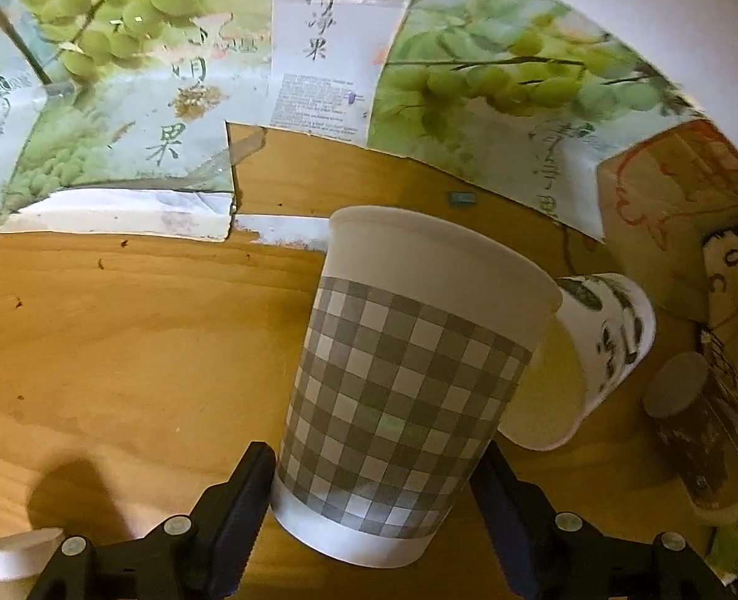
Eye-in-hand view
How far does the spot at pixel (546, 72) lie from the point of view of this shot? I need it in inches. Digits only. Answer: 6.1
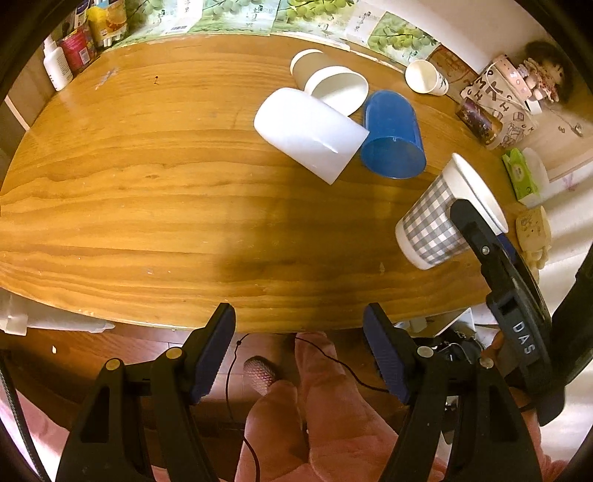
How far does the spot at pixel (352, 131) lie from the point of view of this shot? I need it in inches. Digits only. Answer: 6.3
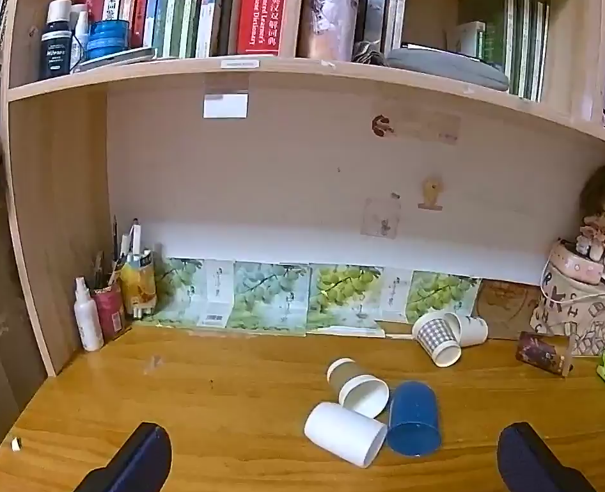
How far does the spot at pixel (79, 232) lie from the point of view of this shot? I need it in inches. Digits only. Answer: 23.9
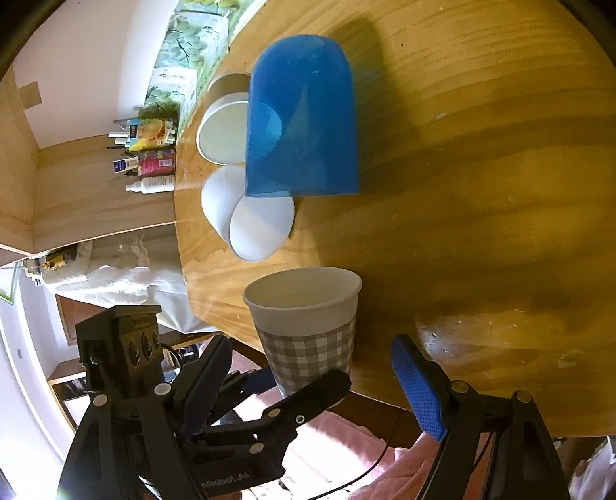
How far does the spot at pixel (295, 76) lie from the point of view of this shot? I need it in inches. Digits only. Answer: 4.2
